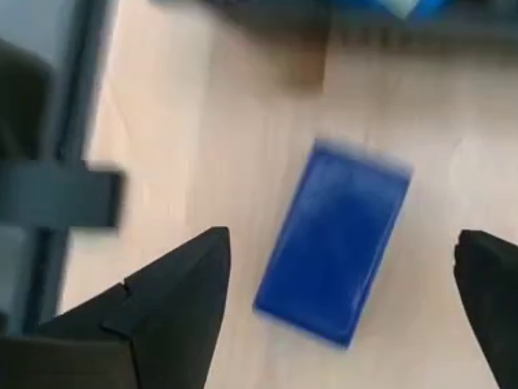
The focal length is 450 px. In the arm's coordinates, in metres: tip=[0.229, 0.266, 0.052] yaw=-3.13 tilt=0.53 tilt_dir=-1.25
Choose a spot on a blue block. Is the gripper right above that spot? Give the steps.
Blue block: at (334, 261)
Where the gripper would land: (348, 241)
Offset right in the picture ≈ -0.004 m
Offset up in the picture ≈ -0.006 m
Picture right, in the arm's axes = (cos(yaw), sin(yaw)) = (cos(-3.13), sin(-3.13)) = (-1.000, -0.012)
Picture up, in the arm's axes = (-sin(yaw), cos(yaw)) = (0.012, -1.000)
Move = offset right × picture right + offset up × picture up = -0.004 × (-1.000, -0.012) + (-0.006) × (0.012, -1.000) = (0.004, 0.006) m
New position = tip + move = (0.229, 0.266) + (0.004, 0.006) = (0.233, 0.272) m
Length of the move = √(0.004² + 0.006²) = 0.007 m
Lined up (within 0.02 m)? 0.007 < 0.02, so yes
